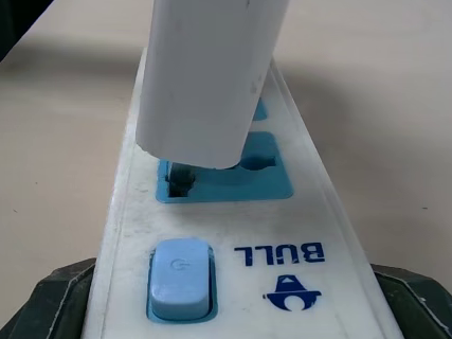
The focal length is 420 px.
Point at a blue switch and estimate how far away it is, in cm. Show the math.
Position in the image: (177, 280)
Opposite edges: (148, 280), (214, 280)
Size in pixels = 214 − 148 = 66 px
Physical size ≈ 1.2 cm
Distance from the camera = focal length × physical size / size in pixels = 420 × 1.2 / 66 = 7.6 cm
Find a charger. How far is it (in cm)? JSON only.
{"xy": [209, 58], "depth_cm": 6.9}
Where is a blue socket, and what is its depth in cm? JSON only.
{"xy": [258, 180], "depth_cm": 9.5}
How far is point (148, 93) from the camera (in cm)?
7.7
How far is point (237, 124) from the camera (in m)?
0.08
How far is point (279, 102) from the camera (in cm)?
13.4
